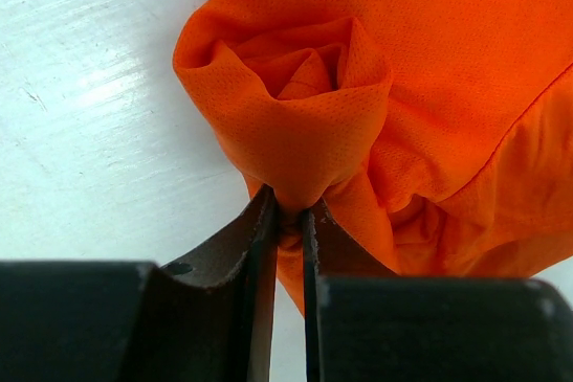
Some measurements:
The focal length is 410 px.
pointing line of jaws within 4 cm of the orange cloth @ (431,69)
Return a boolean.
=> false
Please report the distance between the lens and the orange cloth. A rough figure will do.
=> 15 cm
